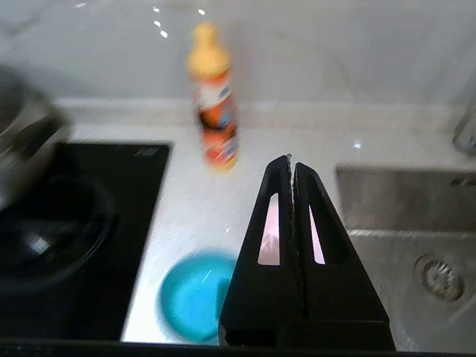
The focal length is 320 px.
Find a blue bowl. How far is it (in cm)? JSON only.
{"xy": [195, 295], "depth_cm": 41.6}
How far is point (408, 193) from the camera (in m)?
0.619
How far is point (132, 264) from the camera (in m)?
0.448
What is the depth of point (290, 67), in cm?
57.4
